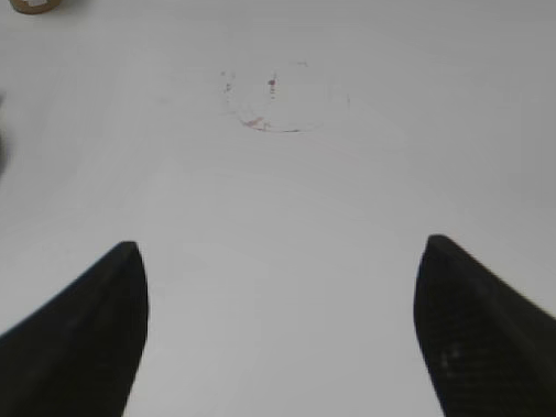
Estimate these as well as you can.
What's the camera depth reading for pixel 344,309, in cm? Number only. Answer: 34.1
Check whether the distance from the camera to pixel 541,138 is below 20 cm. Answer: no
Camera distance of pixel 172,187, in cm? Number only. Answer: 39.5
How far from pixel 491,252 is pixel 298,96, in cm? Number only. Answer: 19.8
Distance of pixel 62,174 from the lens, in cm? Number only. Answer: 40.1
From where the camera sits, does pixel 298,96 lie nearer than pixel 491,252? Answer: no
